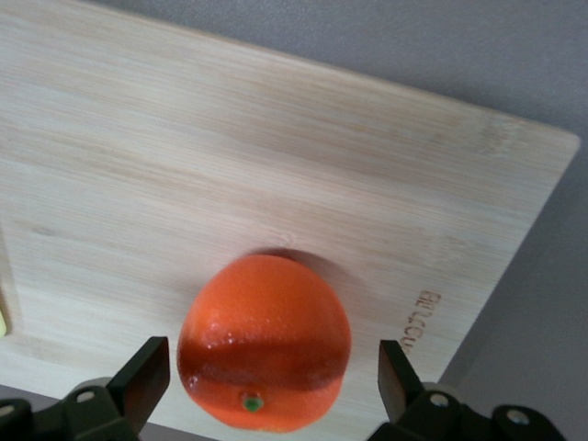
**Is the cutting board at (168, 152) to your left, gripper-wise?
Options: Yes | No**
Yes

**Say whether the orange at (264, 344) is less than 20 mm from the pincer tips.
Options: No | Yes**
No

